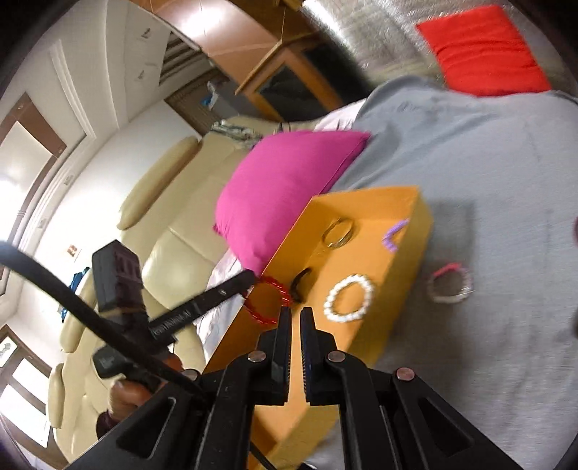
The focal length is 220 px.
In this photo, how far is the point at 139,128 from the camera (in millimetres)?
2957

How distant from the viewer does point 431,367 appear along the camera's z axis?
154 millimetres

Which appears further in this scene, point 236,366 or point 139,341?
point 139,341

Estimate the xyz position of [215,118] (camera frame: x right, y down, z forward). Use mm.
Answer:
(-1607, -2828, 3799)

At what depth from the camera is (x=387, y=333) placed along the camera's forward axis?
8.12 inches

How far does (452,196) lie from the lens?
0.243 m

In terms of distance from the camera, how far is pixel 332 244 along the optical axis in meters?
0.347

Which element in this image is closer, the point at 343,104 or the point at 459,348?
the point at 459,348

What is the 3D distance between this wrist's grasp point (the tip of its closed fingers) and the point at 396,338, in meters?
0.137

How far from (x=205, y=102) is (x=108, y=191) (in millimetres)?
2587

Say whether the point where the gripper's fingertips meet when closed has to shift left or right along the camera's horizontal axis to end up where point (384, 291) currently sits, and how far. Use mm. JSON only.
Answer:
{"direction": "right", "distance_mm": 83}

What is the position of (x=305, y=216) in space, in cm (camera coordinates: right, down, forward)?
(2.3, -6.4, 37.0)

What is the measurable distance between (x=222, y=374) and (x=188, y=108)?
5034 mm

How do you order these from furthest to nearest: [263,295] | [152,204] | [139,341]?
[152,204], [263,295], [139,341]

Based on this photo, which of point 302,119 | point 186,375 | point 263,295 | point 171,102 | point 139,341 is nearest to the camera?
point 186,375

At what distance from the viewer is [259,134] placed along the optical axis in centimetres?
88.2

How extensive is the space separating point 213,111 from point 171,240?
4.367 metres

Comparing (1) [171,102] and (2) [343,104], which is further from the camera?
(1) [171,102]

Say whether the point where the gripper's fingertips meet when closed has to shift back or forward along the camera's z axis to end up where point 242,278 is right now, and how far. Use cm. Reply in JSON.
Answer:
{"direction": "forward", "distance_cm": 8.4}

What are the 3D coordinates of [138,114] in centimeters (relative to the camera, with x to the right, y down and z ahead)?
(-296.0, -268.7, 286.7)

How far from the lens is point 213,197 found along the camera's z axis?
2.385 feet

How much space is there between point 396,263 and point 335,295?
108 millimetres

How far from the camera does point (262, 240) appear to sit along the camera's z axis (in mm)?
408

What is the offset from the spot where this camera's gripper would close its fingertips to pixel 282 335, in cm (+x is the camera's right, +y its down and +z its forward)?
(-0.6, -0.1, -3.6)

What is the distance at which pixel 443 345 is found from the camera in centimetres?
15.9

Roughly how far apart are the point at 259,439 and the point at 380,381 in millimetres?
256

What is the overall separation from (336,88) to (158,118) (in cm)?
418.2
